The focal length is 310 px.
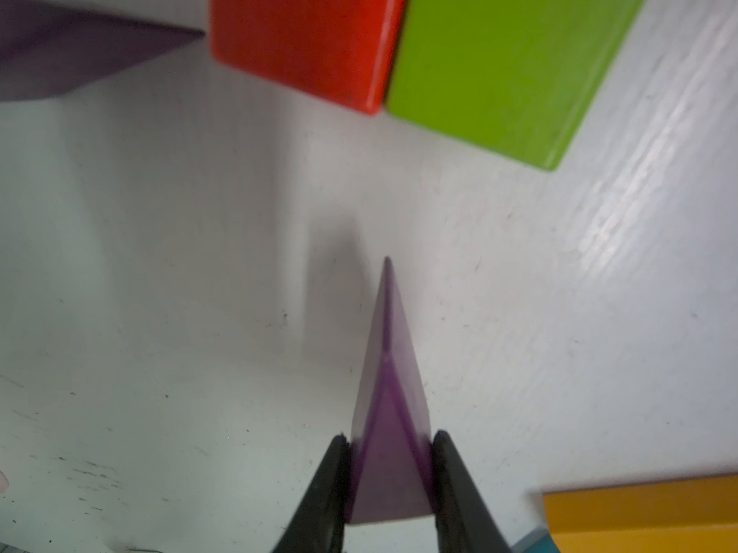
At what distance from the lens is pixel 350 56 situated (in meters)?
0.047

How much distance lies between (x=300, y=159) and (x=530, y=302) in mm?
77

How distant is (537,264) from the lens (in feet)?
0.276

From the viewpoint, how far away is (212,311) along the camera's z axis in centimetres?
12.6

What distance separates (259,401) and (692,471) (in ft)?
0.583

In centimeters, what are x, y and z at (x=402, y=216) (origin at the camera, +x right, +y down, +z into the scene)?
(1.0, -1.6, 8.7)

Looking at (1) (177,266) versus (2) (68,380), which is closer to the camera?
(1) (177,266)

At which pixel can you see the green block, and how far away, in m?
(504,71), 0.042 m

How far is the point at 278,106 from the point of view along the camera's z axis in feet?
0.266

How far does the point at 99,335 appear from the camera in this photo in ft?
0.500

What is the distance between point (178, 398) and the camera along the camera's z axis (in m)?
0.165

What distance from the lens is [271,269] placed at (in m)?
0.109

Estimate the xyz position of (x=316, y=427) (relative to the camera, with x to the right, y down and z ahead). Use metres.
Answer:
(-0.024, 0.067, 0.150)

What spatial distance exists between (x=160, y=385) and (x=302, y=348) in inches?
3.50

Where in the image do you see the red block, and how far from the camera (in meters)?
[303,47], 0.048 meters

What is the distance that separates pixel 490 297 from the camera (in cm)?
9.3

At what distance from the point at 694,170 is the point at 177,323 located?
17.3cm

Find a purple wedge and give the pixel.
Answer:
[387,374]

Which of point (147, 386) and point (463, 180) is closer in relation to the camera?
point (463, 180)

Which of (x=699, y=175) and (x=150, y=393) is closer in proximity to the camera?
(x=699, y=175)
